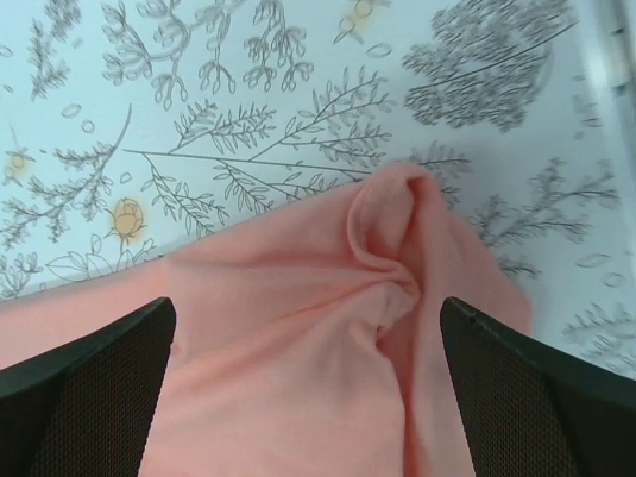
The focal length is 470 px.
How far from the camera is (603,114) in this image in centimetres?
17.7

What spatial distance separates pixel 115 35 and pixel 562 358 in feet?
0.71

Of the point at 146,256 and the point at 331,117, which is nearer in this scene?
the point at 331,117

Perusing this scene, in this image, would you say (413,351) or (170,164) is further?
(170,164)

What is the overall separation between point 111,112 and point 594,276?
226 millimetres

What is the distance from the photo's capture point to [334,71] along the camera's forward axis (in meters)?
0.19

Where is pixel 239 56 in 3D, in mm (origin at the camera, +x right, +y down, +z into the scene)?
(-34, -78, 201)

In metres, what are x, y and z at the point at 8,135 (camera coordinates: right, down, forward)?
(-0.158, -0.053, 0.235)

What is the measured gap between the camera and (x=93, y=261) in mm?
241

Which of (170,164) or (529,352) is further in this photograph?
(170,164)

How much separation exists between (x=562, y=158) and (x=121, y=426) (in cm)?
17.7

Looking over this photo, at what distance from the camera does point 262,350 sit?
215mm

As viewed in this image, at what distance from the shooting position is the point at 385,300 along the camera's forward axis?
0.19 meters

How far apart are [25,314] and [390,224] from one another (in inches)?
8.40

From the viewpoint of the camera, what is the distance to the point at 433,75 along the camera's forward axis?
186 millimetres

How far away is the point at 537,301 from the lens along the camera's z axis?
0.20 metres

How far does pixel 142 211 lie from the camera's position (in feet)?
0.75

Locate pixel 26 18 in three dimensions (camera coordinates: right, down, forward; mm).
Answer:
(-138, -104, 219)

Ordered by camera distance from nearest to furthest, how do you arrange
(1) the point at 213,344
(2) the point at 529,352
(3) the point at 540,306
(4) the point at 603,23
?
(2) the point at 529,352 → (4) the point at 603,23 → (3) the point at 540,306 → (1) the point at 213,344

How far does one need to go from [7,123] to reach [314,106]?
6.31 inches

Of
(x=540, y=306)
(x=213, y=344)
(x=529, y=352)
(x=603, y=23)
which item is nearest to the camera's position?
(x=529, y=352)

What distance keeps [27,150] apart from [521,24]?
234 mm

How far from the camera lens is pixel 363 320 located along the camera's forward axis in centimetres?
19.1
